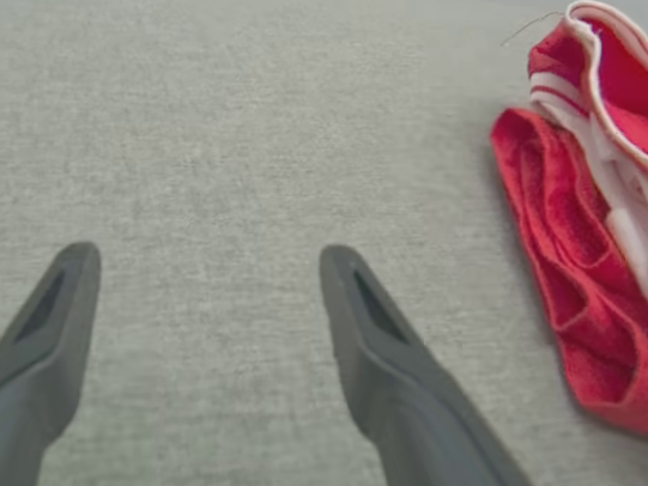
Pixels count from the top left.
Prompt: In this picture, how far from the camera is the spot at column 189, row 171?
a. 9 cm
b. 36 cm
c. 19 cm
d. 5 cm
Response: c

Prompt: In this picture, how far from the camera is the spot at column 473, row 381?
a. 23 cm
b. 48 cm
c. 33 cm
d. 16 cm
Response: d

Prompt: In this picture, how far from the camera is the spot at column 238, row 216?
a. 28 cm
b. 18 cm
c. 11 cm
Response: b

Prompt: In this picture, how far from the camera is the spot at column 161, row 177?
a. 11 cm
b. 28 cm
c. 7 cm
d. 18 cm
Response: d

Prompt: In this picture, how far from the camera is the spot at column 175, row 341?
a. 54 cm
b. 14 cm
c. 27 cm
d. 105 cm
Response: b

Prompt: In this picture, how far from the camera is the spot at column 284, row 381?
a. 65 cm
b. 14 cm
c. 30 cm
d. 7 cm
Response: b

